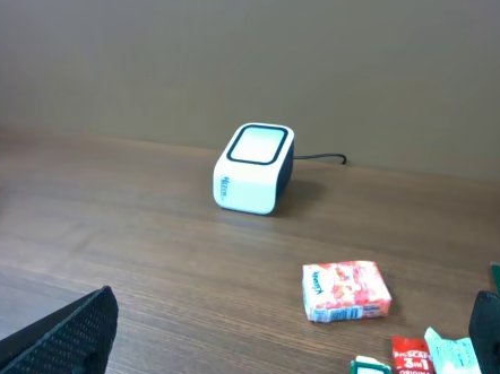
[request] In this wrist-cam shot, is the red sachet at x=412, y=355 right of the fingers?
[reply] Yes.
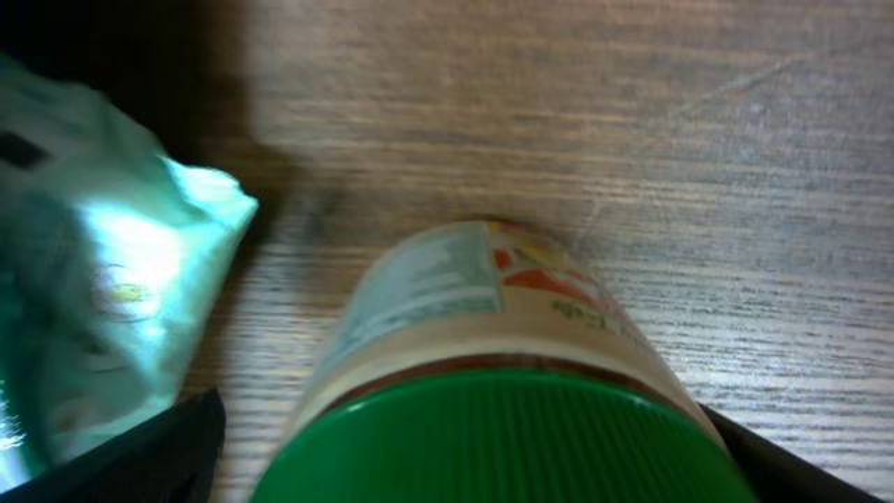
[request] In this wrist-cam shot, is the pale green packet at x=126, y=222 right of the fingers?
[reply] No.
